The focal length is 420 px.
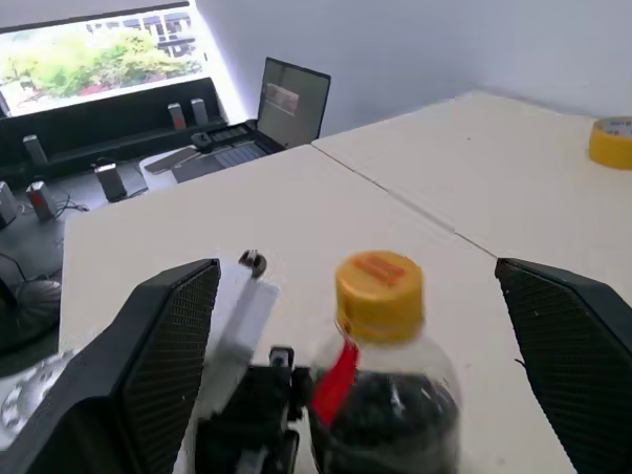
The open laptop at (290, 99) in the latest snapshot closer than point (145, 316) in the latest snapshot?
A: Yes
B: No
B
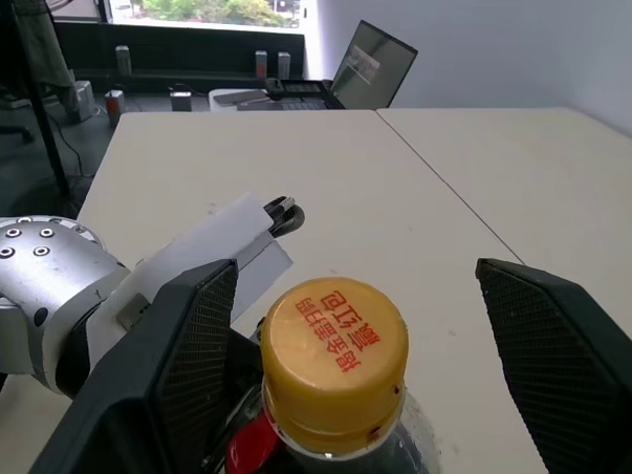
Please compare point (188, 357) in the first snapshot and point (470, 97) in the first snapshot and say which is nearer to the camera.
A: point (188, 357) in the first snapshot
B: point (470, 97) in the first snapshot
A
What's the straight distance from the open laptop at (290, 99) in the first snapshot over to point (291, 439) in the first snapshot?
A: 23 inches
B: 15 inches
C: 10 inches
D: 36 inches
D
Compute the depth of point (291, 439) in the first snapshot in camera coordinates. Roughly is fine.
7 inches.
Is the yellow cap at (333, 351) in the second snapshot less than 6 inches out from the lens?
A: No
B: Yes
B
